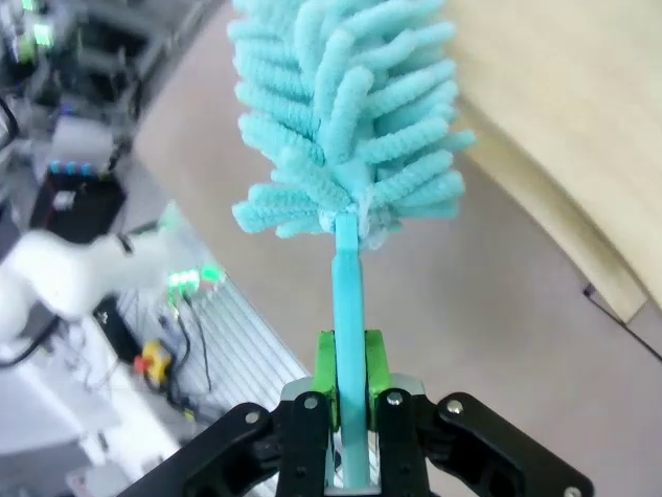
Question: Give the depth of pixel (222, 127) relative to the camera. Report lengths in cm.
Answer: 60.6cm.

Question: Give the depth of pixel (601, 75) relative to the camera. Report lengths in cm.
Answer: 24.5cm.

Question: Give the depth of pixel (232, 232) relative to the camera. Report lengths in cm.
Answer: 60.9cm.

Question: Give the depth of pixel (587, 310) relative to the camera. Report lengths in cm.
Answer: 39.8cm.

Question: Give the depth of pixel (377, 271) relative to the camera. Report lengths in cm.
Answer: 51.2cm.

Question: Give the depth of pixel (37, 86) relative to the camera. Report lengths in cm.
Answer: 126.1cm.

